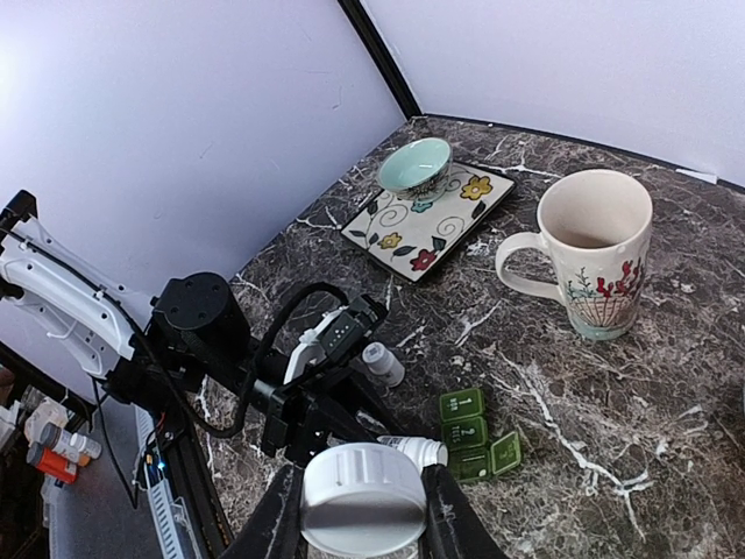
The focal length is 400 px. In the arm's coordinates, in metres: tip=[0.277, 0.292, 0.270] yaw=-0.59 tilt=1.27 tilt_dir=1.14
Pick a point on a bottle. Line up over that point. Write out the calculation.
Bottle: pixel (378, 358)
Where the gripper would land: (362, 483)
Gap right in the picture ~ -0.093 m, ignoring height (the point only appears right of the landing spot because of the viewpoint)
Gap up in the picture ~ 0.195 m
Picture right, in the arm's axes = (cos(yaw), sin(yaw)) = (cos(-0.59), sin(-0.59)) = (0.831, -0.556)
Picture up, in the arm's axes = (-sin(yaw), cos(yaw)) = (0.556, 0.831)
Move = gap right * picture right + gap up * picture up = -0.093 * (0.831, -0.556) + 0.195 * (0.556, 0.831) = (0.031, 0.214) m
Target = tip + move = (0.277, 0.292) + (0.031, 0.214) = (0.308, 0.506) m
Distance to move = sqrt(0.031**2 + 0.214**2) = 0.216 m
Lined up before the move (within 0.02 m)? 0.216 >= 0.02, so no
